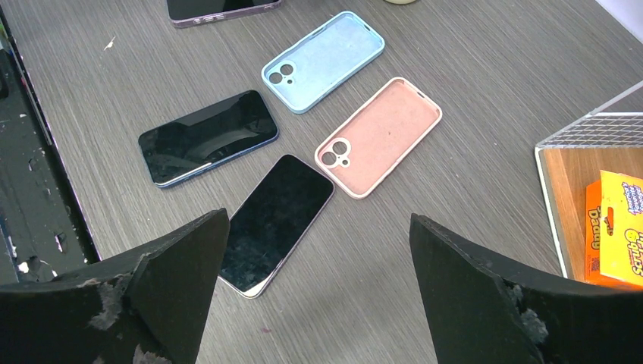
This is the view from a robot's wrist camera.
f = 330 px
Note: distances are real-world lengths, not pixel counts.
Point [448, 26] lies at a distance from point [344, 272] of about 34.6 centimetres.
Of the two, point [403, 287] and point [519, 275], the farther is point [403, 287].
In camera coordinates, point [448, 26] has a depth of 43.2 centimetres.
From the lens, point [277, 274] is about 33.0 centimetres away.
